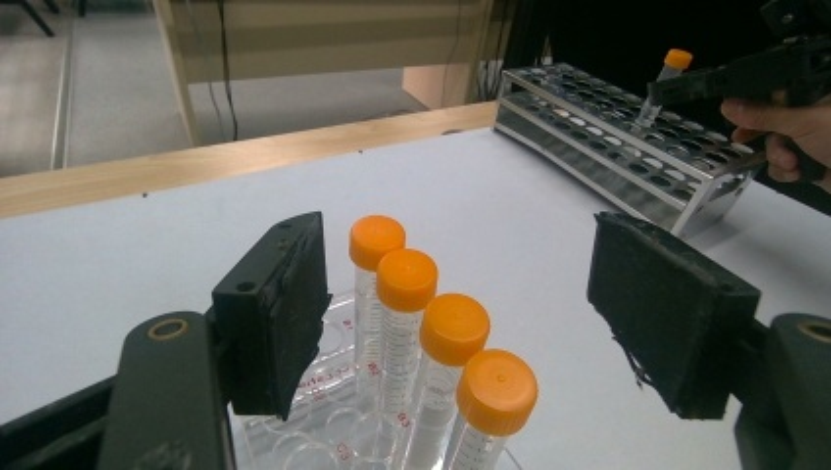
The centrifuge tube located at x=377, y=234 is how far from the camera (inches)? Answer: Approximately 6.2 in
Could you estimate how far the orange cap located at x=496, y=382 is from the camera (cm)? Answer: Approximately 11.4 cm
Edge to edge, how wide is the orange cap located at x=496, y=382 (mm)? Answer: Approximately 20 mm
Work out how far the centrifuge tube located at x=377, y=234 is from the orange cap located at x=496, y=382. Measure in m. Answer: Approximately 0.068 m
